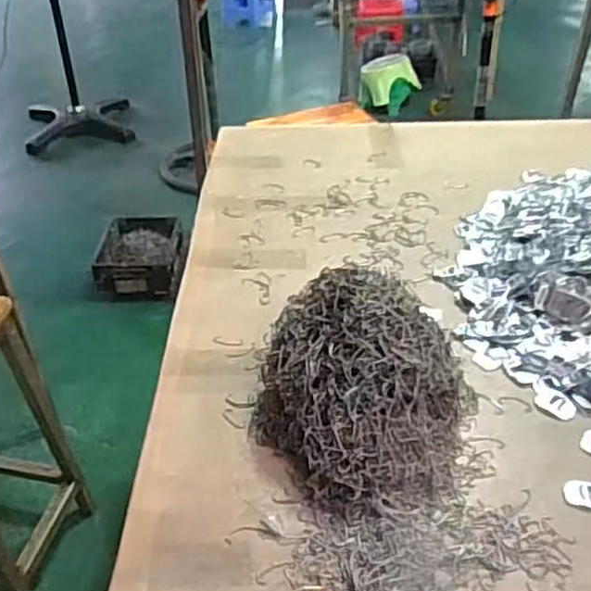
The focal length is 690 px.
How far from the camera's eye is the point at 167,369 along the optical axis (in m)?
0.803

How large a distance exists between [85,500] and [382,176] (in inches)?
37.58

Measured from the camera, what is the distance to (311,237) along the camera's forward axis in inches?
40.59

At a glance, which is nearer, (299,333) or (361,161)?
(299,333)

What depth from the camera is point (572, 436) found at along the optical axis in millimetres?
713

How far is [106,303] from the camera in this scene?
2197 mm

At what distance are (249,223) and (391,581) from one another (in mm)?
619

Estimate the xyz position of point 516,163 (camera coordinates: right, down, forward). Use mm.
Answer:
(363, -213, 1208)

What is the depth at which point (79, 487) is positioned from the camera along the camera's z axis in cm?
145.0

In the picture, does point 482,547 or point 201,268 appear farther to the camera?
point 201,268

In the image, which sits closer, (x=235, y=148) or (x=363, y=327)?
(x=363, y=327)

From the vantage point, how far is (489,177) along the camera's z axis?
1.158m

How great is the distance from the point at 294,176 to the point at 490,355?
1.673 feet

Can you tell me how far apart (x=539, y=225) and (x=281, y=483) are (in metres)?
0.529

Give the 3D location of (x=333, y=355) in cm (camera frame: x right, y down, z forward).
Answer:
(3.7, 6.0, 67.5)

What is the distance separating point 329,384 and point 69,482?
99.5 centimetres

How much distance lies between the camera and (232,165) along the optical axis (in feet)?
4.017

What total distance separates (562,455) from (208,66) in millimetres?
2397

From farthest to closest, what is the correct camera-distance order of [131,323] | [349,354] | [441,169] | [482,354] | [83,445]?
[131,323]
[83,445]
[441,169]
[482,354]
[349,354]

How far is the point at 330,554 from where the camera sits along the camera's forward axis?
59.7 centimetres

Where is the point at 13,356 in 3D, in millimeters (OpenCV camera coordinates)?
(-517, 111, 1225)

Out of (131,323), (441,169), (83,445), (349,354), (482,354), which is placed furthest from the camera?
(131,323)

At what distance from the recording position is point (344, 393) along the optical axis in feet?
2.152
